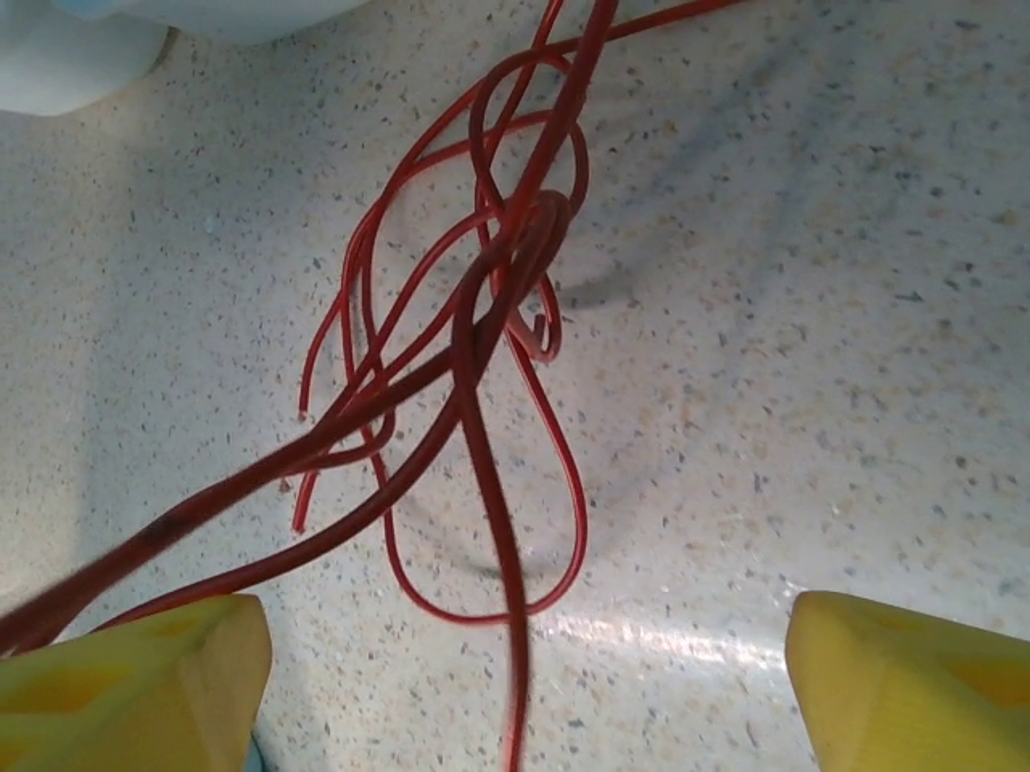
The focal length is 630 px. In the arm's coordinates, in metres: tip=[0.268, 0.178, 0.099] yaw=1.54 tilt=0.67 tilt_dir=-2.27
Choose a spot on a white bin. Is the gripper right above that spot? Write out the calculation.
White bin: pixel (61, 63)
Going straight down, the gripper lands at: (704, 502)
Offset right in the picture ≈ -0.248 m
Offset up in the picture ≈ 0.160 m
Picture right, in the arm's axes = (cos(yaw), sin(yaw)) = (cos(1.54), sin(1.54)) = (0.031, 1.000)
Picture up, in the arm's axes = (-sin(yaw), cos(yaw)) = (-1.000, 0.031)
Move = offset right · picture right + offset up · picture up = -0.248 · (0.031, 1.000) + 0.160 · (-1.000, 0.031) = (-0.168, -0.243) m
Target = tip + move = (0.268, 0.178) + (-0.168, -0.243) = (0.100, -0.065) m
Length of the move = √((-0.168)² + (-0.243)²) = 0.295 m
Lined up (within 0.02 m)? 0.295 ≥ 0.02, so no
